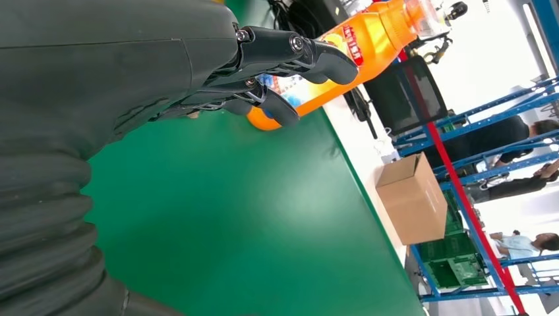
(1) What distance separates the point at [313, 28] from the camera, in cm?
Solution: The range from the camera to the point at [313, 28] is 74.1cm.
